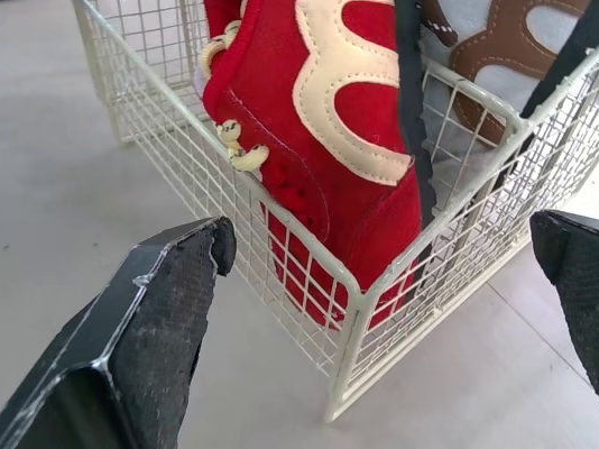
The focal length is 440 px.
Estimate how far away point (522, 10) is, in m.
0.139
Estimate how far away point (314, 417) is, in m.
0.198
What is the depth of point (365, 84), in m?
0.129
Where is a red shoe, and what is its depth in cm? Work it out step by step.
Pixel: (302, 90)
Opposite edges: (204, 105), (420, 87)
Apparent size = √((420 − 204)² + (105 − 87)²) = 217 px
Real size ≈ 6.8 cm
Distance from the camera = focal length × real size / apparent size = 440 × 6.8 / 217 = 13.8 cm
